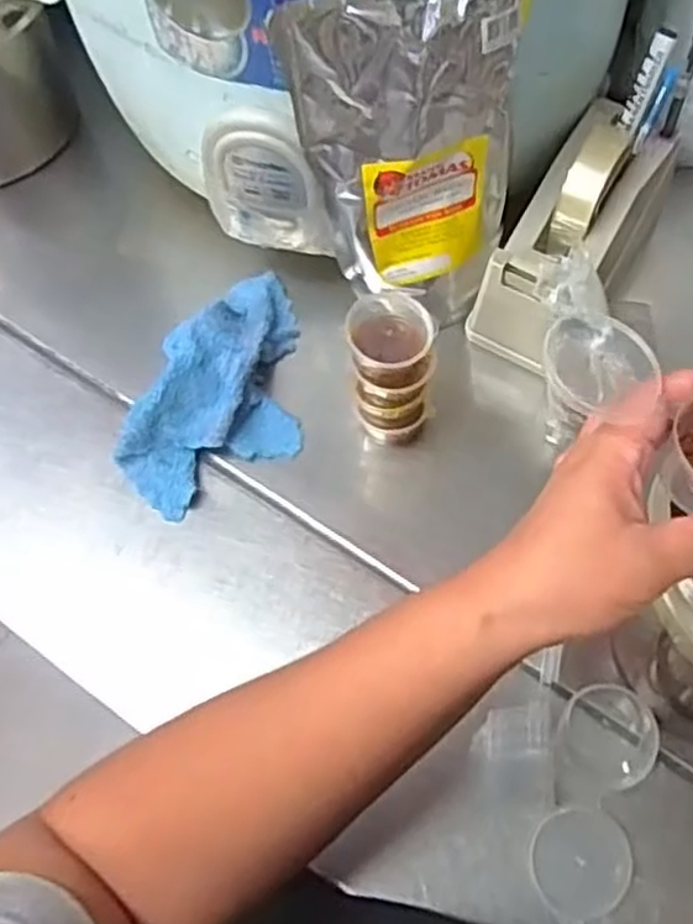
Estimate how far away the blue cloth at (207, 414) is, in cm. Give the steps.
Edges: (115, 447), (297, 342)
Actual size: about 13.9 cm
Size in pixels = sqrt((297 - 115)^2 + (447 - 342)^2) = 210 px
Focal length: about 820 px
Depth = focal length * actual size / size in pixels = 820 * 13.9 / 210 = 54.3 cm
